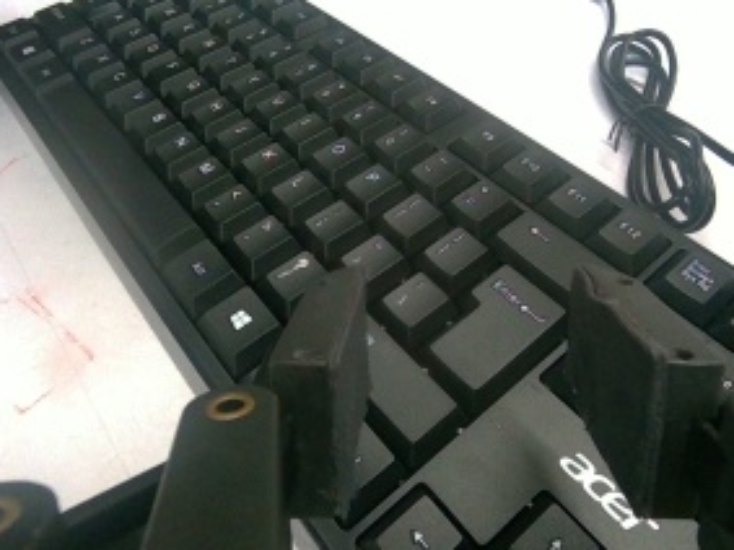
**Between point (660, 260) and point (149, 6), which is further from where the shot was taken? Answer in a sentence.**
Given point (149, 6) and point (660, 260), the farther one from the lens is point (149, 6).

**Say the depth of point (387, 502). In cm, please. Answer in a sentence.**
As far as I can tell, point (387, 502) is 12.2cm from the camera.

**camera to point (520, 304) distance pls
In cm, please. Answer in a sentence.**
Point (520, 304) is at a depth of 14.3cm.

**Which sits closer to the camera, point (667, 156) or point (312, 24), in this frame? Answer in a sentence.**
Out of point (667, 156) and point (312, 24), closest to the camera is point (667, 156).

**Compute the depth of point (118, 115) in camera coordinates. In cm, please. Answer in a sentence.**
The distance between the lens and point (118, 115) is 22.1cm.

